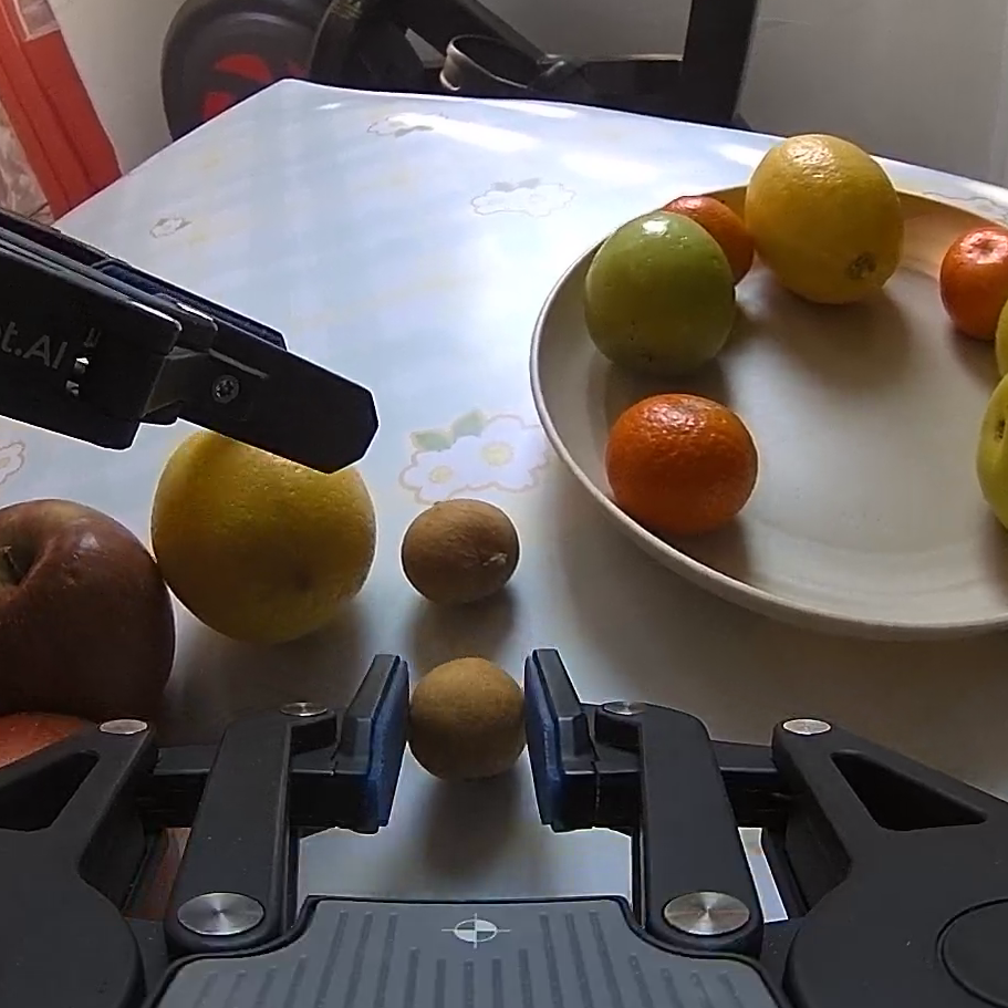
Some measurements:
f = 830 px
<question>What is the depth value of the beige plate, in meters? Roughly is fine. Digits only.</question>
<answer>0.20</answer>
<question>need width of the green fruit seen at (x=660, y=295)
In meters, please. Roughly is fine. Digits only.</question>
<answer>0.04</answer>
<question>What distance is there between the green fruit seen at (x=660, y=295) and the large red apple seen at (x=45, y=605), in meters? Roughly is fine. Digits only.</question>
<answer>0.18</answer>
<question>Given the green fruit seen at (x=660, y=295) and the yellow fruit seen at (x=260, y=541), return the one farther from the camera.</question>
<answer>green fruit</answer>
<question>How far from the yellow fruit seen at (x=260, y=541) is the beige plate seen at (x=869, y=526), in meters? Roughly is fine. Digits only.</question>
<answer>0.15</answer>
